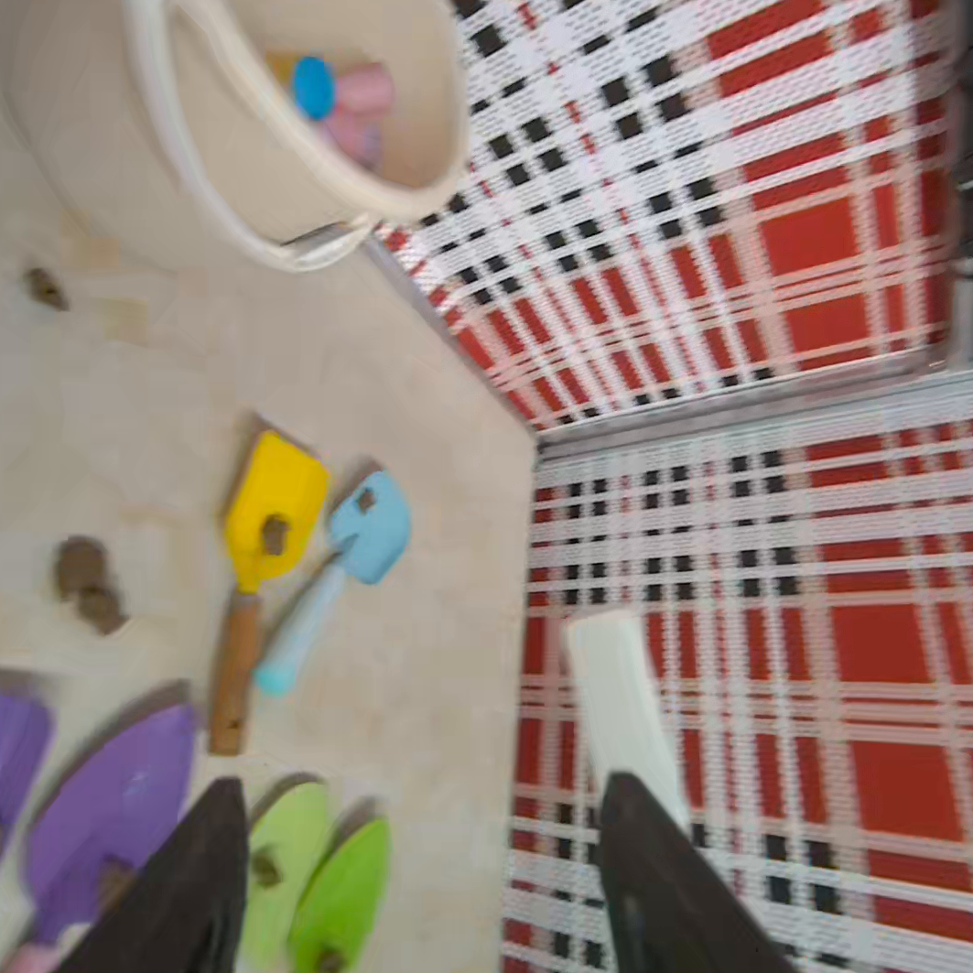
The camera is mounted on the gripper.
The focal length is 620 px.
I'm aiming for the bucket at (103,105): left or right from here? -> left
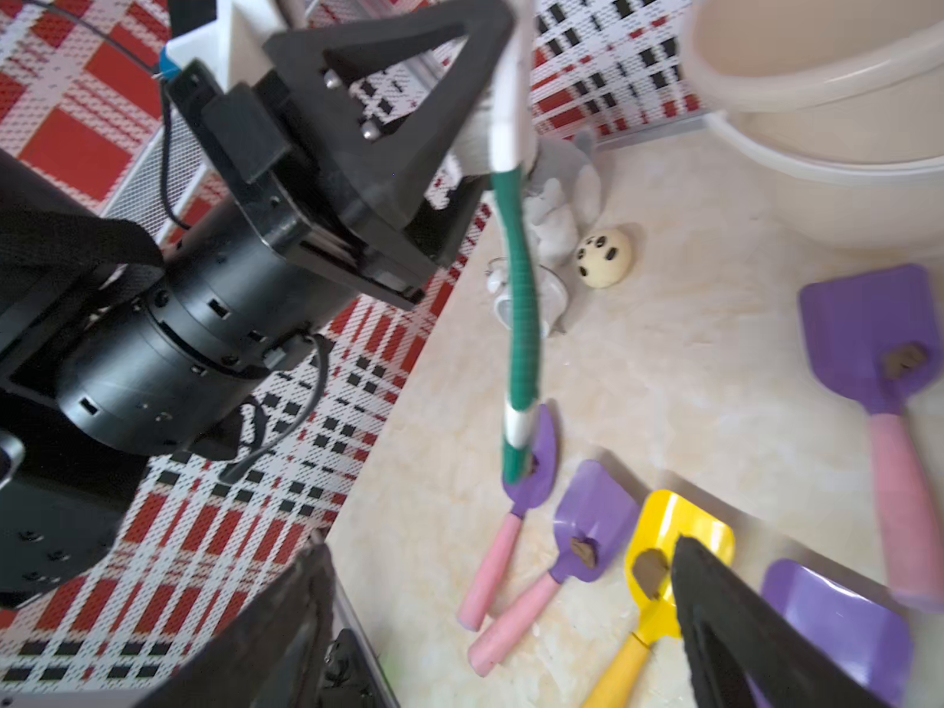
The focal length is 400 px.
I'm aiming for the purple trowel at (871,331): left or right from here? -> right
